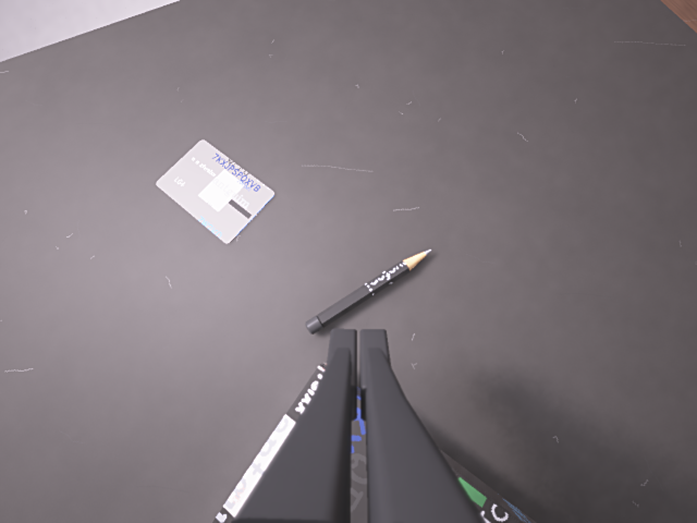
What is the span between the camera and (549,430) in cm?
16.2

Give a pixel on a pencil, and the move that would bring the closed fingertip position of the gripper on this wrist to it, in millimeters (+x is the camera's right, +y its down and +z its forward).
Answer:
(363, 293), offset (6, -12, 72)

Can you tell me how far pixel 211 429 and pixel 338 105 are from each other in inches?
10.25

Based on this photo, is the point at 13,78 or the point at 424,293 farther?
the point at 13,78

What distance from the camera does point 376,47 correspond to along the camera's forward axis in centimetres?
25.0

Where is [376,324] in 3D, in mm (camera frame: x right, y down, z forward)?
(19, 42, 184)

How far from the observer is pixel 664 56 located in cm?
23.2

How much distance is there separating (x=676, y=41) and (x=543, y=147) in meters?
0.165

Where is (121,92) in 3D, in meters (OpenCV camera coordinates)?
(-0.209, -0.156, 0.251)

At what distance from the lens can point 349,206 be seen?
0.208 meters

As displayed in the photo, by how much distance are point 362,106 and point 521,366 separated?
0.230 m

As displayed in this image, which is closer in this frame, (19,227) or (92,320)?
(92,320)

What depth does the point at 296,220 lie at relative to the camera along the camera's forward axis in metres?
0.207

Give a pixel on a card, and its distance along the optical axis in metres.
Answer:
[215,191], 0.217 metres

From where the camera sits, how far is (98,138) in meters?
0.238

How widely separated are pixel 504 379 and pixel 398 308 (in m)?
0.078

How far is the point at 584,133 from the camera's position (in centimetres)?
21.5

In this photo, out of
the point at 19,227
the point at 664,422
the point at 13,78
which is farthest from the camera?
the point at 13,78

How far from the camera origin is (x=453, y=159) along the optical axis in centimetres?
21.5
